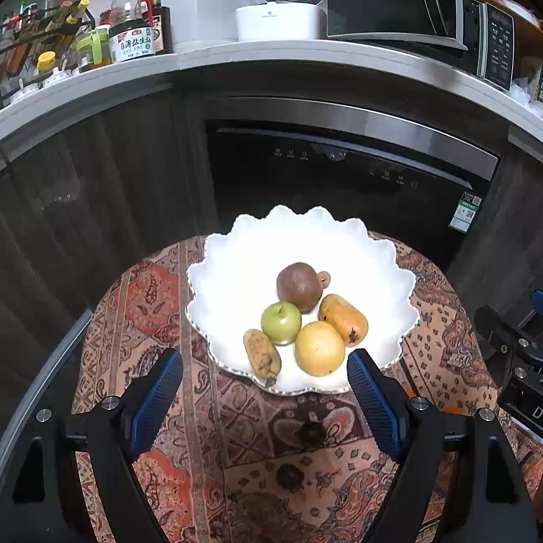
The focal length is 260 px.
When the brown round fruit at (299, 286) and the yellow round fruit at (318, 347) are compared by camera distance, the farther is the brown round fruit.
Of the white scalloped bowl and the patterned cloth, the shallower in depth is the patterned cloth.
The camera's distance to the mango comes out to 11 inches.
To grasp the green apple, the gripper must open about 2 inches.
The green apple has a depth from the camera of 11 inches.
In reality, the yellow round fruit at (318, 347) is 2 inches wide.
